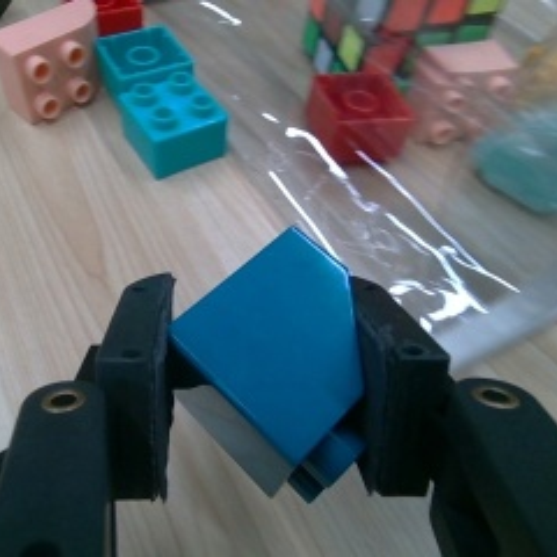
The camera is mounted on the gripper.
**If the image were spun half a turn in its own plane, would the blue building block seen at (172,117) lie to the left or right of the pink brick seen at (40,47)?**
left

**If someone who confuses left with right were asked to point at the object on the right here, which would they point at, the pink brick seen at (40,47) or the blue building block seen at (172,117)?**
the pink brick

